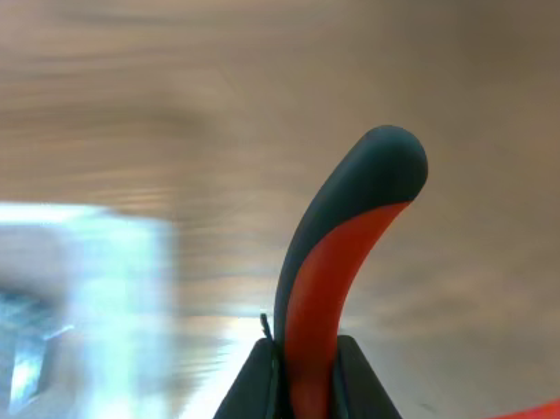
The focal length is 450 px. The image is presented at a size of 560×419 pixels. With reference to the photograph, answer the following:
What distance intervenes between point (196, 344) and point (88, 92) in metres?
0.203

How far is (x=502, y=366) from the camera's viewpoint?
0.948 feet

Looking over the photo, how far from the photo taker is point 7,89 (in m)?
0.349

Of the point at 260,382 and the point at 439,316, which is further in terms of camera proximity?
the point at 439,316

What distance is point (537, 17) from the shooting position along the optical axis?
0.925 ft

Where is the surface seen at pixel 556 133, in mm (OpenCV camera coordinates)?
(180, -49, 281)

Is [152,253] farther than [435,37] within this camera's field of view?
Yes

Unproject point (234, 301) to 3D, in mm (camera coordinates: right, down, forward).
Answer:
(-32, 66, 320)

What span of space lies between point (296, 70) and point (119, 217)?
16.8 cm

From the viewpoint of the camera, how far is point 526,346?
0.286 m

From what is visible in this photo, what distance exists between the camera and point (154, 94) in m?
0.329

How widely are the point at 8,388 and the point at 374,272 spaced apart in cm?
29.3

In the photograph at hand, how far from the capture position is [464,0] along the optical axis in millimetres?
290

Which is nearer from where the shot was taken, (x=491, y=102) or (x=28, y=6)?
(x=491, y=102)

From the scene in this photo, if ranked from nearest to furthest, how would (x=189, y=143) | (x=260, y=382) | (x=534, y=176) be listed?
(x=260, y=382), (x=534, y=176), (x=189, y=143)

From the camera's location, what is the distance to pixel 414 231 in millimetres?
298

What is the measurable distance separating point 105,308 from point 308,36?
9.71 inches

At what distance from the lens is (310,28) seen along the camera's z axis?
308 mm

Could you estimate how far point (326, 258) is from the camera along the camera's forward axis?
0.076 meters

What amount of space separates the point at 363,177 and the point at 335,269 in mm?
17

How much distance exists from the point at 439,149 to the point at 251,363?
0.823ft

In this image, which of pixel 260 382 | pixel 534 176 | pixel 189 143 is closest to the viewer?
pixel 260 382

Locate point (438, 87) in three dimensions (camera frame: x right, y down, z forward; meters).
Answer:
(0.106, -0.082, 0.294)
